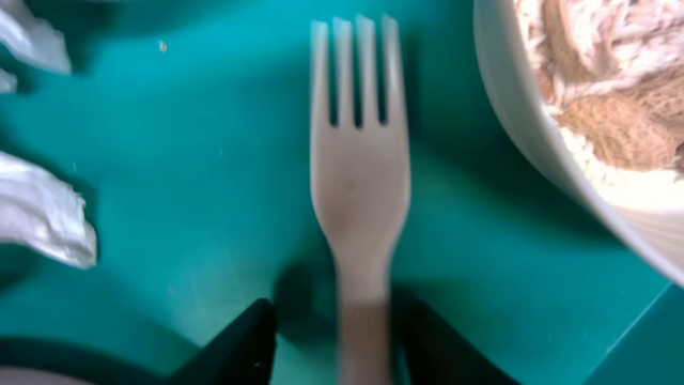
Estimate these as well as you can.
How far is the spot at <242, 102> located from the spot at <310, 208>, in millimetres? Reply in plain English. -> From the spot at <242, 102> to the spot at <310, 208> it is 34 millimetres.
How far is the spot at <87, 210> located from the spot at <499, 94>, in millimetres? Reply in plain English. -> From the spot at <87, 210> to the spot at <499, 94> it is 116 millimetres.
How far is the spot at <105, 299> located from the spot at <461, 165>, in millimetres? Reply in plain English. -> From the spot at <105, 299> to the spot at <461, 165> it is 111 millimetres.
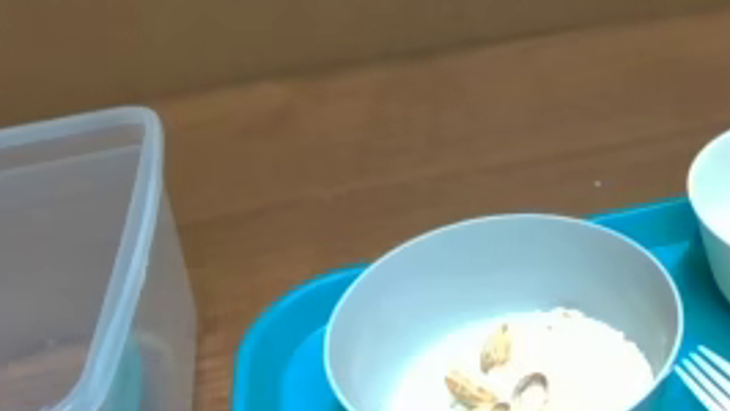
How far is the spot at <251, 45> located from the spot at <712, 297>, in millimetres? Reply in plain English. -> From the spot at <251, 45> to the spot at <712, 297> it is 374 millimetres.
How far is the spot at <703, 176> located from the spot at <155, 390>, in millimetres? Reply in plain English. -> From the spot at <703, 176> to the spot at <155, 390> it is 225 millimetres.
How far is the spot at <391, 45> located from the spot at <336, 223>, in millimetres? Reply in plain English. -> From the spot at <391, 45> to the spot at <336, 223> it is 200 millimetres.
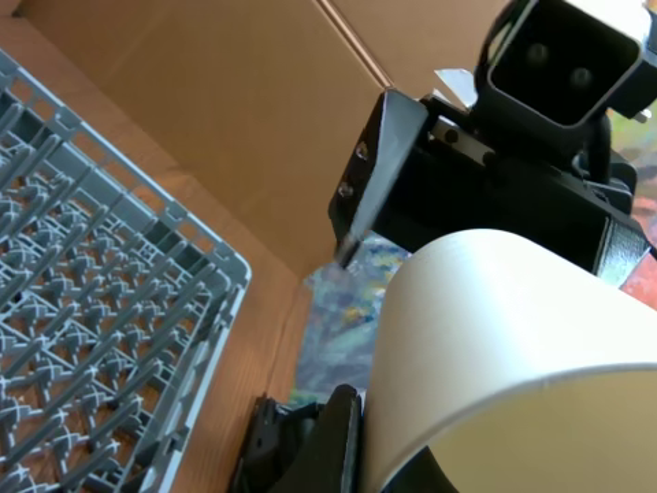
How far is the spot at <274, 67> located from the spot at <126, 403>, in millimetres? Reply in plain English. -> From the spot at <274, 67> to the spot at <126, 403> it is 656 millimetres.
How far is the spot at <411, 453> located from the spot at <29, 136>, in millimetres? Reply in plain English. -> From the spot at <411, 453> to the spot at <29, 136> it is 754 millimetres.
How far is the spot at <279, 356> located from the spot at <195, 385>, in millimetres? Reply in plain English. -> From the spot at <279, 356> to the spot at <195, 385> it is 306 millimetres.
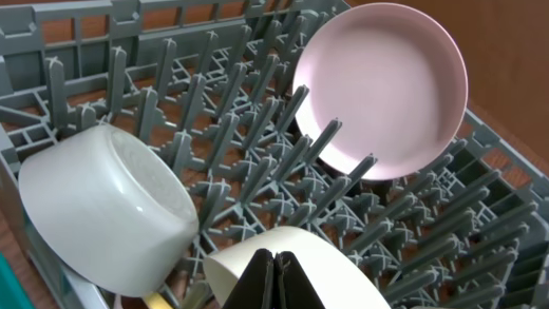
How far is the spot at <380, 58> located from the spot at <263, 221>, in millimetres? Reply in plain English. -> From the spot at <380, 58> to the spot at <263, 221> it is 215 millimetres.
How far is the spot at <526, 53> located from the spot at <4, 267>, in millimetres? Reply in plain English. -> From the spot at <526, 53> to the spot at <4, 267> it is 830 millimetres.
How far is the spot at <387, 12> located from the spot at <495, 216>, in millimetres? Reply in plain English. -> From the spot at <387, 12> to the spot at <495, 216> it is 313 millimetres.
